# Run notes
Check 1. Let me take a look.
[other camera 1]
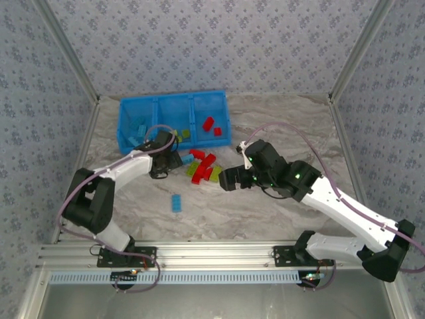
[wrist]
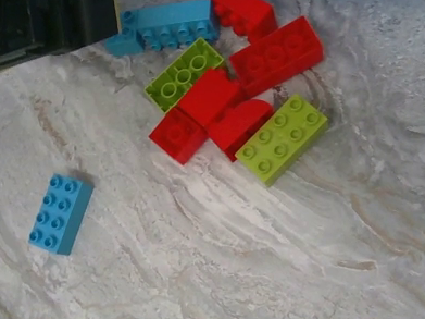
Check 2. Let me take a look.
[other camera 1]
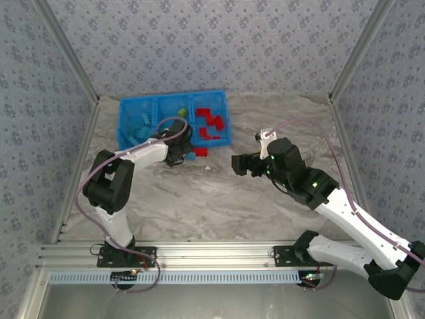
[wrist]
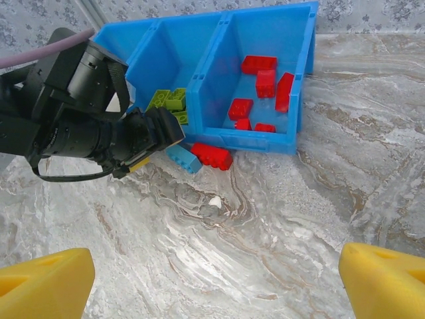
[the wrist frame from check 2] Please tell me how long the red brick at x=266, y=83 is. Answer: 0.050 m
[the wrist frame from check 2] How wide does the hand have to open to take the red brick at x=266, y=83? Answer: 0.033 m
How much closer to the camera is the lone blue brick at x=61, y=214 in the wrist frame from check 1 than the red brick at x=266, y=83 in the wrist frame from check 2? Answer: 0.101 m
